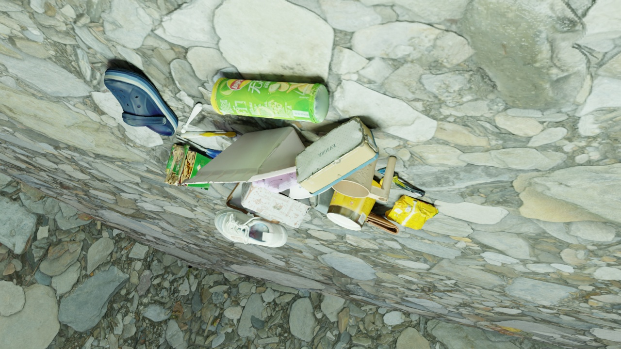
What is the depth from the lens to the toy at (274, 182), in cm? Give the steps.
Edge pixels: (253, 184), (296, 174)
True size across the line of sight ≈ 9.8 cm
Size in pixels = sqrt((296 - 253)^2 + (184 - 174)^2) = 44 px
Focal length ≈ 450 px
Distance from the camera = focal length * true size / size in pixels = 450 * 9.8 / 44 = 100.2 cm
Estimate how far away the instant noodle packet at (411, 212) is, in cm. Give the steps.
Edge pixels: (385, 215), (438, 210)
True size across the line of sight ≈ 13.9 cm
Size in pixels = sqrt((438 - 385)^2 + (215 - 210)^2) = 53 px
Distance from the camera = focal length * true size / size in pixels = 450 * 13.9 / 53 = 118.0 cm
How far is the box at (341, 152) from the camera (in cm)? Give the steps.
Edge pixels: (297, 181), (372, 134)
True size across the line of sight ≈ 17.7 cm
Size in pixels = sqrt((372 - 297)^2 + (181 - 134)^2) = 89 px
Distance from the camera = focal length * true size / size in pixels = 450 * 17.7 / 89 = 89.5 cm
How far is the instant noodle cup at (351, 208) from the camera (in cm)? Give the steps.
Edge pixels: (329, 202), (369, 214)
True size across the line of sight ≈ 10.2 cm
Size in pixels = sqrt((369 - 329)^2 + (214 - 202)^2) = 42 px
Distance from the camera = focal length * true size / size in pixels = 450 * 10.2 / 42 = 109.3 cm
